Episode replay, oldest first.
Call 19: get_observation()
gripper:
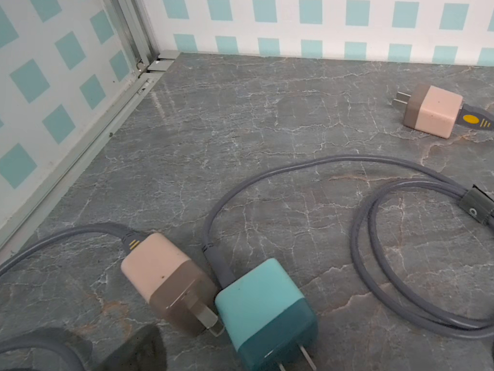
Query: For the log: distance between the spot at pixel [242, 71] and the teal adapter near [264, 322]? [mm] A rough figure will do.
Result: 290 mm
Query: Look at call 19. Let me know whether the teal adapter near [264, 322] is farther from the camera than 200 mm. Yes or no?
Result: no
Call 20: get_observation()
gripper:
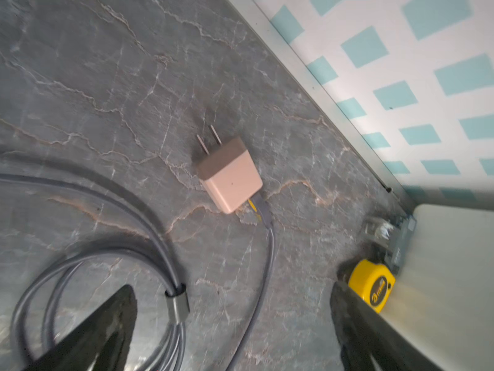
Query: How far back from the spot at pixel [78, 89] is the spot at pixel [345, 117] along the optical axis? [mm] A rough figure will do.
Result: 143 mm
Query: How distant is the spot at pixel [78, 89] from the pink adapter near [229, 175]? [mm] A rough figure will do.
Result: 115 mm
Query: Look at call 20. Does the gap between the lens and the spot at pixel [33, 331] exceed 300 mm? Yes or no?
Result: no
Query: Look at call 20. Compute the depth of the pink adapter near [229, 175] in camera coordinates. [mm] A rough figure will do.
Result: 155 mm
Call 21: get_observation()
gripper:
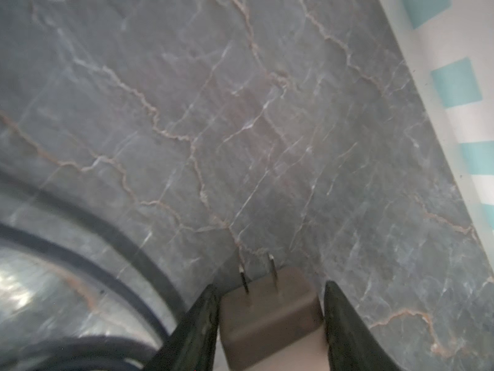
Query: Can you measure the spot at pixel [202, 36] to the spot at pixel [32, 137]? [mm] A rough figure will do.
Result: 70 mm
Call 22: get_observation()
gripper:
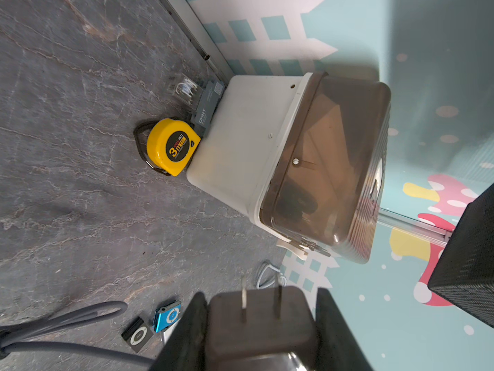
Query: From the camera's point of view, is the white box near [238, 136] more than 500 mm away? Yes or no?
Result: no
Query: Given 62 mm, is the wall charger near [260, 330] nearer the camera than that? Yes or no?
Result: no
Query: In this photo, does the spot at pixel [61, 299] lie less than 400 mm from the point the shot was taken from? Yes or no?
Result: yes
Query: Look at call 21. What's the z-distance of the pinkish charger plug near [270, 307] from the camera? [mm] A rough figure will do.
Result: 83 mm
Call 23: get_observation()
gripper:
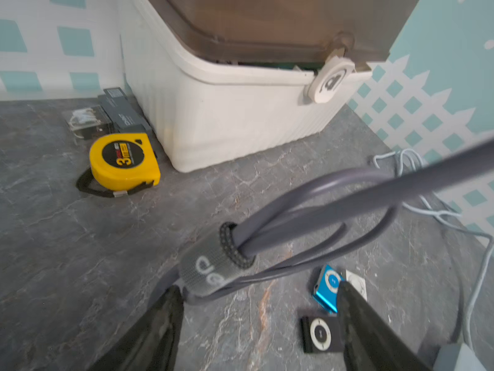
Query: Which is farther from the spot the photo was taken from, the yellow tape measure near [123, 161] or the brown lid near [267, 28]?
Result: the yellow tape measure
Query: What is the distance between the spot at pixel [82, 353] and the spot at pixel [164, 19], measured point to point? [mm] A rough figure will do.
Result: 222 mm
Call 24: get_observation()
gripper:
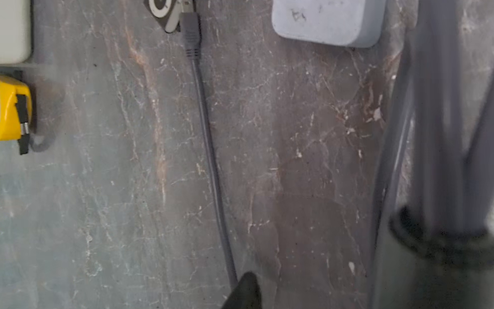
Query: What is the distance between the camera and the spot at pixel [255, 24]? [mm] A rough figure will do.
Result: 184 mm
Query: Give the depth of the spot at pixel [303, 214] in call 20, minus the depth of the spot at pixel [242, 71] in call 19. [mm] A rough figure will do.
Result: -162 mm
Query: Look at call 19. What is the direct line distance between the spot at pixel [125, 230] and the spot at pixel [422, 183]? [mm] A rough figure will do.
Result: 227 mm
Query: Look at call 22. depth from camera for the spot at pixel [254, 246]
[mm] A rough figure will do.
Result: 563 mm
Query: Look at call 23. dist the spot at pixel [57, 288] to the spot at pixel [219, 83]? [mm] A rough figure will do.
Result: 185 mm
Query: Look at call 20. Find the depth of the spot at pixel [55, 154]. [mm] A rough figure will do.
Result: 124 mm
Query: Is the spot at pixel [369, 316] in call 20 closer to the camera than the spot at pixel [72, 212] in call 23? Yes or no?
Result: yes
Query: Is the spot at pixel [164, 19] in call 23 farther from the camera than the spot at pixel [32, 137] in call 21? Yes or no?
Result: yes
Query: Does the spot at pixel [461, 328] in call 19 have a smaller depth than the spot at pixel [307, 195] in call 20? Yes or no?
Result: yes
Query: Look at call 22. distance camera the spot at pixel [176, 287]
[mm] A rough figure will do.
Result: 385 mm
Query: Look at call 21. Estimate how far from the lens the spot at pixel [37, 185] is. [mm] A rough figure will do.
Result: 82 mm
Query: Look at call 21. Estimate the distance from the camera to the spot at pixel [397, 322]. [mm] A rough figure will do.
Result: 123 mm
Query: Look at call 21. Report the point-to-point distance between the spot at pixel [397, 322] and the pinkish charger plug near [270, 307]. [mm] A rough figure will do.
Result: 101 mm
